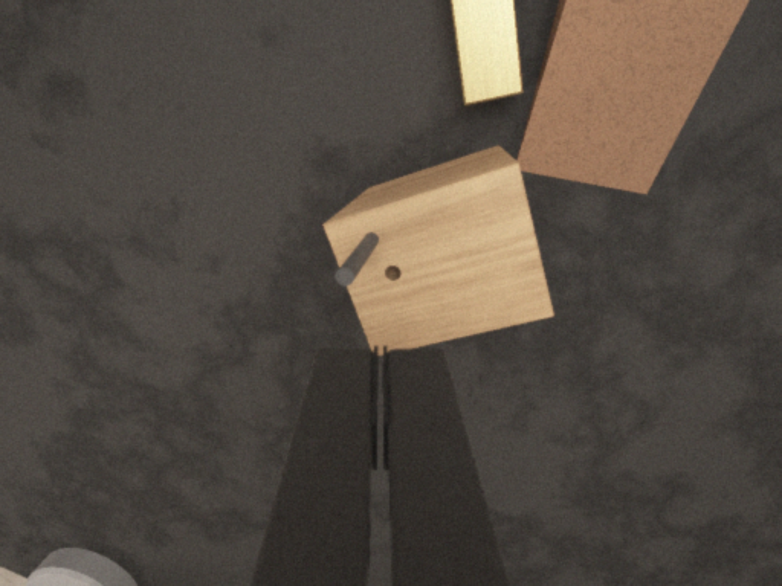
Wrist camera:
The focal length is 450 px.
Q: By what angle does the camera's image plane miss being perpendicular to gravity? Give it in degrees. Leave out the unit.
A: 23
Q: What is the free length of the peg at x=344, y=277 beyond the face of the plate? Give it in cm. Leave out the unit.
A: 3.6
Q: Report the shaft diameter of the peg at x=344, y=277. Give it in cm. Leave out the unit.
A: 0.5
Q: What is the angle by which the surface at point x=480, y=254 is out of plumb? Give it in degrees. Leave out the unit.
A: 90
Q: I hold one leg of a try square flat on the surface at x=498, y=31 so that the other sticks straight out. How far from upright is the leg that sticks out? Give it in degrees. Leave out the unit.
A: 0
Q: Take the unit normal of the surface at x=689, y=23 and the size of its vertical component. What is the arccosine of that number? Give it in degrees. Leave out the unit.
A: 17
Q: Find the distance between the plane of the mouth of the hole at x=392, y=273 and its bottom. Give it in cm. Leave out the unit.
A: 1.0
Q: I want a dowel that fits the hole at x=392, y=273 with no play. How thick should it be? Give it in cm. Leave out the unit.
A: 0.5
